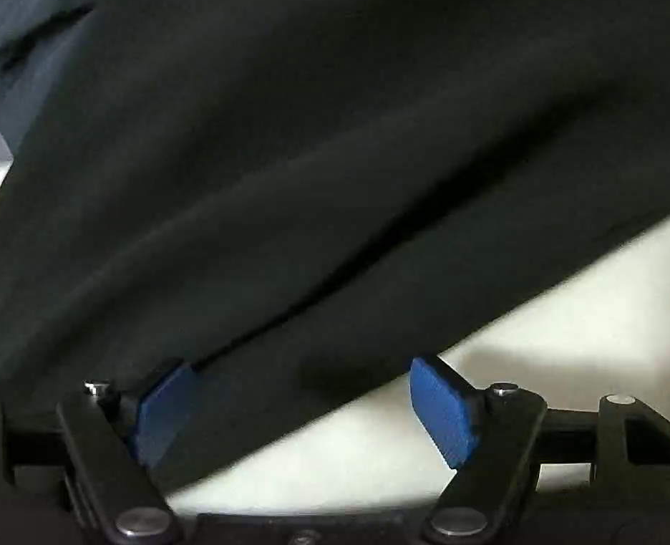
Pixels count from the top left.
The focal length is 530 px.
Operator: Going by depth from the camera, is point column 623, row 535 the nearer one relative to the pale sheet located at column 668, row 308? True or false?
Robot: True.
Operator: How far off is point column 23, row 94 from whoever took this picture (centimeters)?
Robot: ~31.3 cm.
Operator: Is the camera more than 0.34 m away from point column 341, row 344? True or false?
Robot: False.
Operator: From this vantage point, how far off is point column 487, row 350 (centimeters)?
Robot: ~16.6 cm.
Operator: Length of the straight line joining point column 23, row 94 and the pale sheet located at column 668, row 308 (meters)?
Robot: ~0.390 m.
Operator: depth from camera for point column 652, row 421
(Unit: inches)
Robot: ~3.2 in.
